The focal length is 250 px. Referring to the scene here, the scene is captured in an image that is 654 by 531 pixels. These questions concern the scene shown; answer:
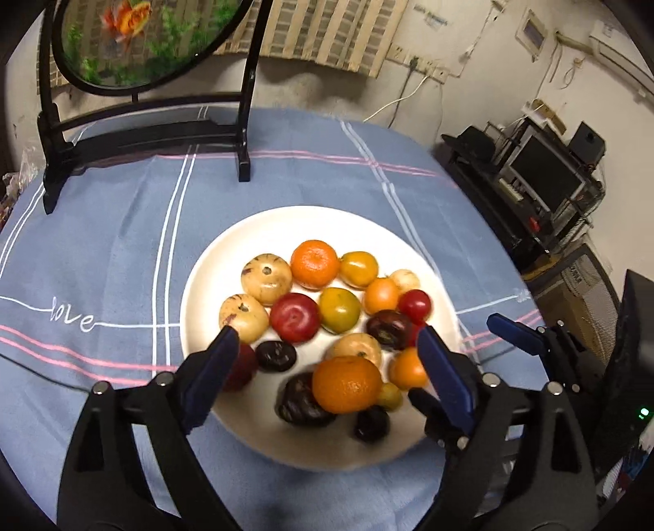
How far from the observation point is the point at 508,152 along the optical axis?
3.608 feet

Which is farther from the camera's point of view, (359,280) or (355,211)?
(355,211)

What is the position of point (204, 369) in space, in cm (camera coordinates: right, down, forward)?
(-4.5, 4.1, 7.9)

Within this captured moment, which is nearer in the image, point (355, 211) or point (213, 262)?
point (213, 262)

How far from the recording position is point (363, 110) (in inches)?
37.48

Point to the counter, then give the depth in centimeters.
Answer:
(122, 244), 20.4 centimeters

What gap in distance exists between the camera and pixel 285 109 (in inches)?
19.32

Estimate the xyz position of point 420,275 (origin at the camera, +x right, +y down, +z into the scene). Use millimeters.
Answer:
(105, 18, 266)

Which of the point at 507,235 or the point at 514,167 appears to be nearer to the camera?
the point at 507,235

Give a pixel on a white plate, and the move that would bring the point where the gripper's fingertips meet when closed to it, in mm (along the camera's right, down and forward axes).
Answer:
(229, 253), offset (-88, -40, 87)

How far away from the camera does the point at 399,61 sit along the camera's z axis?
2.584 ft

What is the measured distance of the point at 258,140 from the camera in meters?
0.391

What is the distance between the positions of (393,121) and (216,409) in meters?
1.223

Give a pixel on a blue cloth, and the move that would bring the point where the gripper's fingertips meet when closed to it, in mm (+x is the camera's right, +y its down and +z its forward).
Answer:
(310, 179), offset (-23, -150, 221)

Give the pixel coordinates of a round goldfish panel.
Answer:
(138, 36)

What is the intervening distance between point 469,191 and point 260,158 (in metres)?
0.974

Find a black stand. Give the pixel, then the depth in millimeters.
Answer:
(143,135), 266 millimeters

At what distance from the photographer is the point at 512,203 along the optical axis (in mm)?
803

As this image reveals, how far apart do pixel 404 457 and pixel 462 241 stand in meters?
0.319

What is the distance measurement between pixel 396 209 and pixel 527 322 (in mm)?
281

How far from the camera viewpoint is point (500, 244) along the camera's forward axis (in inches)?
15.87

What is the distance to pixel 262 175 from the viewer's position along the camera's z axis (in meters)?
0.341
